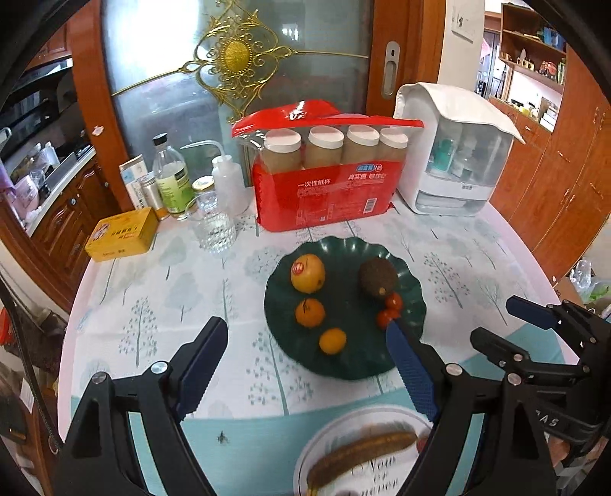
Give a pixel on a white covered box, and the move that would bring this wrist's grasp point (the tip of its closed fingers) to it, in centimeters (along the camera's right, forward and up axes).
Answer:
(455, 153), offset (31.5, 25.0, 25.5)

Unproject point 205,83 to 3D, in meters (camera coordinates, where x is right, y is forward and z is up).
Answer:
(-0.214, 0.371, 0.380)

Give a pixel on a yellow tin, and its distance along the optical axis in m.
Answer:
(122, 235), 0.387 m

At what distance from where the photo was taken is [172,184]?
1.343ft

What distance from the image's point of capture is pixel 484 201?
0.45 meters

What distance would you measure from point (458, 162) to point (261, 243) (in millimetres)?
450

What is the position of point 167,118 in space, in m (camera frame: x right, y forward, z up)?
(-0.317, 0.403, 0.325)

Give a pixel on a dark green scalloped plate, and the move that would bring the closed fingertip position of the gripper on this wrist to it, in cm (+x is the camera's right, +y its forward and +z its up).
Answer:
[344,359], offset (5.3, 15.8, -9.9)

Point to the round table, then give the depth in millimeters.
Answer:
[153, 298], 349 millimeters

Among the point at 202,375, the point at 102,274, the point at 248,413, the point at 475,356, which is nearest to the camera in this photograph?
the point at 202,375

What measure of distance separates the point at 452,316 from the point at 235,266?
38.7cm

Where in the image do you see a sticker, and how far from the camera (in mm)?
[297, 268], 334 mm

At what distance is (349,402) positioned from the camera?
25.8 cm

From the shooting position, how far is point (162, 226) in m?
0.47

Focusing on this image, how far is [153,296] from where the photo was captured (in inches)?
13.87

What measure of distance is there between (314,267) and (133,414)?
1.189 ft

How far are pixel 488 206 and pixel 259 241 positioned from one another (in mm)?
675

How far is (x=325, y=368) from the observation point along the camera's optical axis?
0.893 feet

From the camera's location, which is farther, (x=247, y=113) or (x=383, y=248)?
(x=247, y=113)

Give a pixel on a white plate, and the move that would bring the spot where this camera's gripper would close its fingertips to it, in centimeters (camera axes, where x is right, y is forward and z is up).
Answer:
[317,443], offset (1.7, 9.2, -19.2)

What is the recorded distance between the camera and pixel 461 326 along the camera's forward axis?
318 mm

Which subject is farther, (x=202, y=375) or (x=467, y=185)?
(x=467, y=185)

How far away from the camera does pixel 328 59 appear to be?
38.0 centimetres
